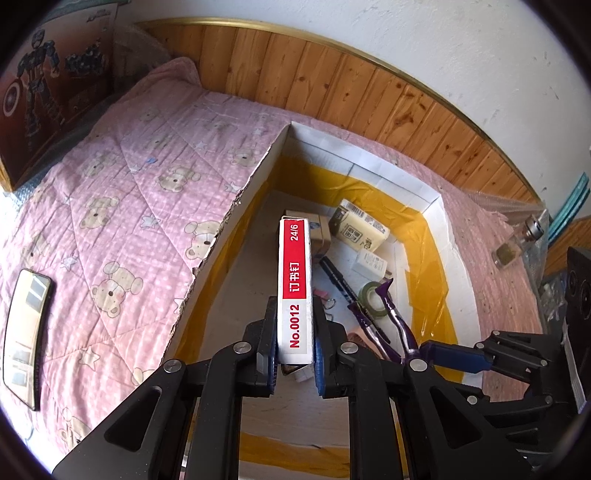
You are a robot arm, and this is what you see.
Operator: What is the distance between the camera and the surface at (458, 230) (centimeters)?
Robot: It's roughly 45.9 centimeters from the lens.
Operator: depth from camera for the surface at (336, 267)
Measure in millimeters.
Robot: I'd say 286 millimeters.
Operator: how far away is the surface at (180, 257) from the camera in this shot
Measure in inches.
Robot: About 9.2 inches from the camera.
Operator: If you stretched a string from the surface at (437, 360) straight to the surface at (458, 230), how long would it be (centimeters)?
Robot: Close to 47.0 centimeters.
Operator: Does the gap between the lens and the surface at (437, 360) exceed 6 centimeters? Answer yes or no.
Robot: yes
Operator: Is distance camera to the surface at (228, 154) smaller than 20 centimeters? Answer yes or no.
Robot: no
